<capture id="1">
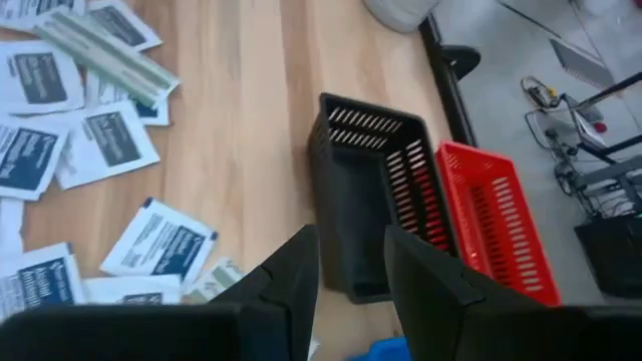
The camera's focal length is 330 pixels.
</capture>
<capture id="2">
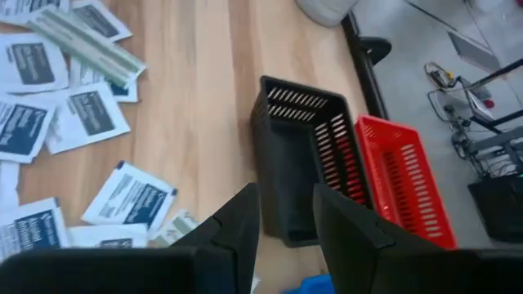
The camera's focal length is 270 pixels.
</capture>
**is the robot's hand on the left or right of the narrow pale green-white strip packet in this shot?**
right

